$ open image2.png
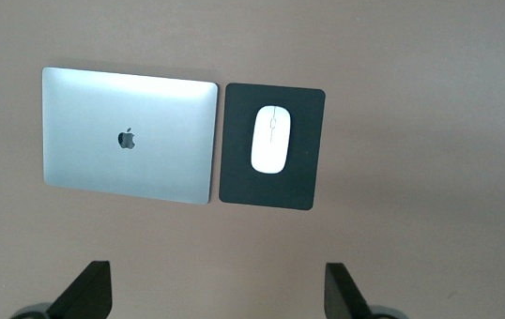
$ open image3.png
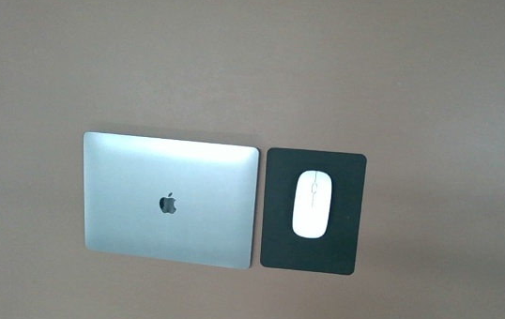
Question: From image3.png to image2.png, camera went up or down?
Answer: down

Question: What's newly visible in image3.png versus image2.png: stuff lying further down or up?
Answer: up

